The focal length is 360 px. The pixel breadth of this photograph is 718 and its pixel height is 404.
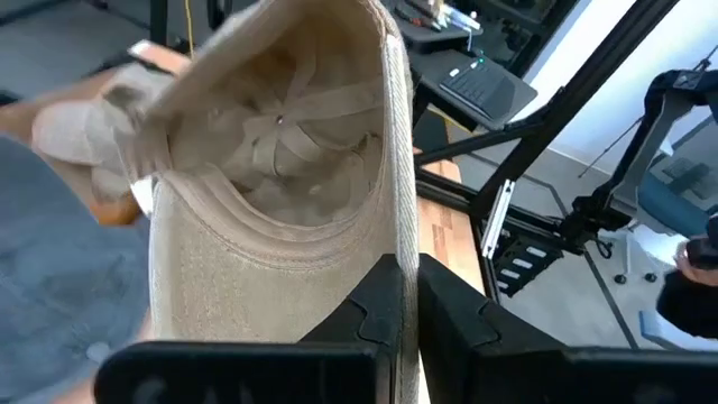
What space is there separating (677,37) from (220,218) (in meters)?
3.309

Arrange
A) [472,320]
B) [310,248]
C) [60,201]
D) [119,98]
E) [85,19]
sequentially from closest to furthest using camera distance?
[472,320] < [310,248] < [60,201] < [119,98] < [85,19]

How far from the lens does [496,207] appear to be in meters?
0.707

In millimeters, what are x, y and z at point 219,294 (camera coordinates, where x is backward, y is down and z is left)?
(-173, 43, 69)

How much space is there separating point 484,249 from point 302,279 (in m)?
0.602

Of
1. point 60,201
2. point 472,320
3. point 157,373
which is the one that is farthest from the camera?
point 60,201

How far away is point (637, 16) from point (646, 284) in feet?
7.703

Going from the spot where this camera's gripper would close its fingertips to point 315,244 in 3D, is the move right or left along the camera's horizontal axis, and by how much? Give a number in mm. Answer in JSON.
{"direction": "left", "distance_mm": 32}

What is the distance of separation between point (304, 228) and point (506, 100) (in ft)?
3.727

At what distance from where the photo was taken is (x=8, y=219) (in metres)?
0.298

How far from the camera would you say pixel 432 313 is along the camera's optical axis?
74mm

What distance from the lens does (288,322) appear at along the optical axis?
0.539ft

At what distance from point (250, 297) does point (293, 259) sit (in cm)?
2.7

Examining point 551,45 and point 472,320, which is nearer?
point 472,320

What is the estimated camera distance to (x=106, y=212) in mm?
405

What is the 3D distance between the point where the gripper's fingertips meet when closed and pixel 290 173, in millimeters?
98

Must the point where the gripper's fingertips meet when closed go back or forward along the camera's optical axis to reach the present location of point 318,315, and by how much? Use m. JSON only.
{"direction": "forward", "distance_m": 0.051}

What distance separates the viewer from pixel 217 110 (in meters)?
0.190

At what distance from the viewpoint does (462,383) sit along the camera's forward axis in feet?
0.185

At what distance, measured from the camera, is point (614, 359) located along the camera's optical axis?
3.4 cm

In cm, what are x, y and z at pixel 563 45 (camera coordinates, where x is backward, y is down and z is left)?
(-259.5, -115.6, -145.3)

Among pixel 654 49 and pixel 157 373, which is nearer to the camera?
pixel 157 373

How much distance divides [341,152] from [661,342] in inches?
36.28

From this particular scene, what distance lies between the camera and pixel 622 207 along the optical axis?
70.0 centimetres

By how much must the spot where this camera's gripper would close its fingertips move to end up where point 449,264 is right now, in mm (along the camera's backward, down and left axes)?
(-539, 86, -145)

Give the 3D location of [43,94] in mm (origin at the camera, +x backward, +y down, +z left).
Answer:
(-465, -144, 414)

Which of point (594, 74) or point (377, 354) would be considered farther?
point (594, 74)
